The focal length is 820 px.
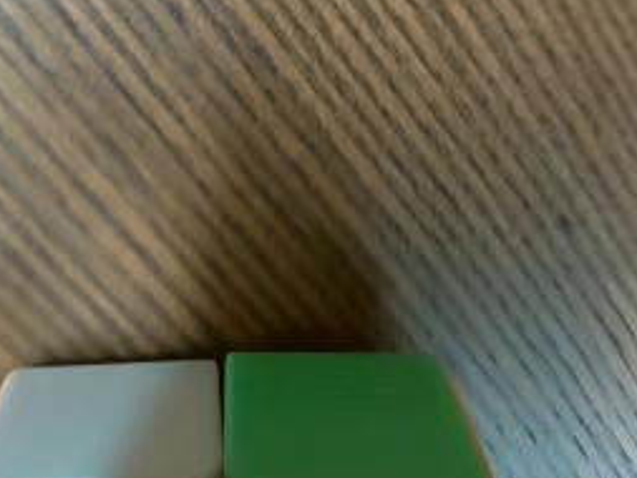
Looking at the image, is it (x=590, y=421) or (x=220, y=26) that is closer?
(x=220, y=26)

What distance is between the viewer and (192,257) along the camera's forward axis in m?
0.09

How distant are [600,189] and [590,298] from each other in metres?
0.01

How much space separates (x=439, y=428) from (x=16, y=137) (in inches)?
2.09

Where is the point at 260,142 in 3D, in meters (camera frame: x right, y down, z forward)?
(-0.007, -0.011, 0.090)

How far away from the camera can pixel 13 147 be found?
3.37 inches

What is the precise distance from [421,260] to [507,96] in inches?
0.82

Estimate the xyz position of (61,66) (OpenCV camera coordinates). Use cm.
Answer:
(-2.7, -1.8, 8.4)

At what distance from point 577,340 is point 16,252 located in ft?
0.23

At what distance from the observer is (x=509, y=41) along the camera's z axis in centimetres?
9.1

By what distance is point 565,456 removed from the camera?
111mm

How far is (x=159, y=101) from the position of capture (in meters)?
0.09

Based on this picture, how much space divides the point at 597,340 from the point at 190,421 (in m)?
0.05

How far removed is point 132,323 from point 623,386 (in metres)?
0.06

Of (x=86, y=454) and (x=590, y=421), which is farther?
(x=590, y=421)

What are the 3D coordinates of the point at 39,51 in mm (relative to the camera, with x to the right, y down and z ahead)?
(-29, -20, 83)

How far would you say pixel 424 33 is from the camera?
0.291 feet

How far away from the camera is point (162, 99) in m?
0.09

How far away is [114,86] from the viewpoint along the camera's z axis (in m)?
0.09

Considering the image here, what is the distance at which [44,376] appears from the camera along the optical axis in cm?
8.9
